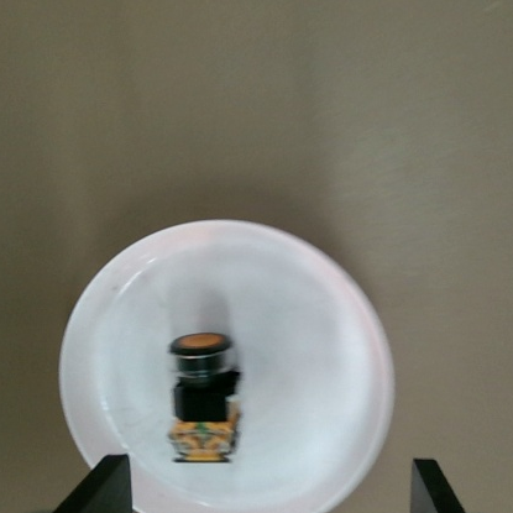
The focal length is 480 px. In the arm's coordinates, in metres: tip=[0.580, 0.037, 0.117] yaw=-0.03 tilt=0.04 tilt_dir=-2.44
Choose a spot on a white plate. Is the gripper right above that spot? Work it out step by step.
White plate: at (245, 281)
Going straight down, the gripper lands at: (292, 371)
Offset right in the image: about -0.026 m
Offset up in the image: about 0.053 m
Image right, in the arm's axes = (cos(yaw), sin(yaw)) = (cos(-0.03), sin(-0.03)) = (1.000, -0.030)
Image up, in the arm's axes = (-sin(yaw), cos(yaw)) = (0.030, 1.000)
Move = offset right * image right + offset up * image up = -0.026 * (1.000, -0.030) + 0.053 * (0.030, 1.000) = (-0.024, 0.054) m
New position = tip + move = (0.580, 0.037) + (-0.024, 0.054) = (0.556, 0.091) m
Distance to move = sqrt((-0.024)^2 + 0.054^2) = 0.059 m
Lined up (within 0.02 m)? 0.059 >= 0.02, so no
